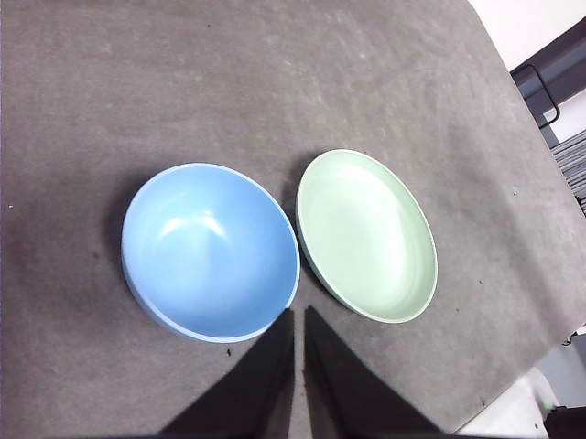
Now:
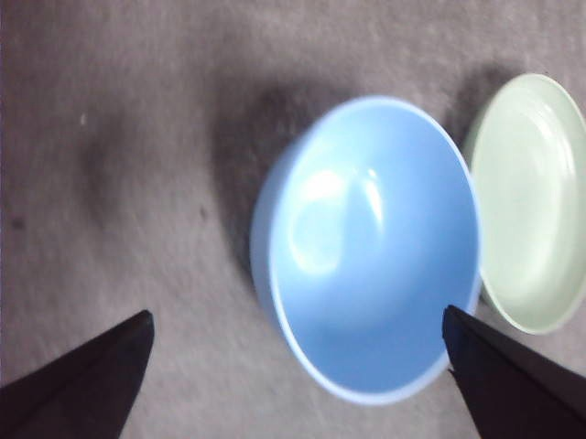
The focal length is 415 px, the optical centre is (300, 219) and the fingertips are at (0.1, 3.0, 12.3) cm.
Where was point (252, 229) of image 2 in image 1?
[121, 257]
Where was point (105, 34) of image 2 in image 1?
[25, 161]
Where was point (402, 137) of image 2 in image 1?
[228, 189]
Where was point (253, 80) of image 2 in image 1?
[126, 175]
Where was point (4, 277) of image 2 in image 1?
out of view
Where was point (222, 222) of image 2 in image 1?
[110, 260]
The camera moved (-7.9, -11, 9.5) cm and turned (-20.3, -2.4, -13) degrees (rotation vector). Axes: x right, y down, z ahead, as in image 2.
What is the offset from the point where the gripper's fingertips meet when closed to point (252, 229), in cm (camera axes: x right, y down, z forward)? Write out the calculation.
In image 1: (121, 257)
Lens distortion: small
With the camera's turn undone = (121, 257) rotated by (20.3, 2.4, 13) degrees = (146, 68)
Shift in y = 68 - 229 = -161 px
Pixels from centre = 68 - 219 = -151 px
Depth = (focal length * move down - pixels from centre * move ahead) / shift = (415 * (-11) - (-151) * 9.5) / (-161) = (-4565 - (-1434.5)) / (-161) = -3130.5 / (-161) = 19.4 cm
Right of the camera = (x - centre x) * depth / focal length = (252 - 300) * 19.4 / 415 = -2.2 cm
Down from the camera = (y - centre y) * depth / focal length = (229 - 219) * 19.4 / 415 = 0.5 cm
Offset = (right, down, depth) - fingertips = (-2.2, 0.5, 19.4) - (0.1, 3.0, 12.3) = (-2.3, -2.5, 7.1) cm
Between the fingers? no
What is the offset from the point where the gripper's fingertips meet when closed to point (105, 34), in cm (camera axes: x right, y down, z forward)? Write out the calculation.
In image 1: (25, 161)
Lens distortion: small
With the camera's turn undone = (25, 161) rotated by (20.3, 2.4, 13) degrees = (50, -69)
Shift in y = -69 - 34 = -103 px
Pixels from centre = -69 - 219 = -288 px
Depth = (focal length * move down - pixels from centre * move ahead) / shift = (415 * (-11) - (-288) * 9.5) / (-103) = (-4565 - (-2736)) / (-103) = -1829 / (-103) = 17.8 cm
Right of the camera = (x - centre x) * depth / focal length = (105 - 300) * 17.8 / 415 = -8.4 cm
Down from the camera = (y - centre y) * depth / focal length = (34 - 219) * 17.8 / 415 = -7.9 cm
Offset = (right, down, depth) - fingertips = (-8.4, -7.9, 17.8) - (0.1, 3.0, 12.3) = (-8.5, -10.9, 5.5) cm
Between the fingers? no
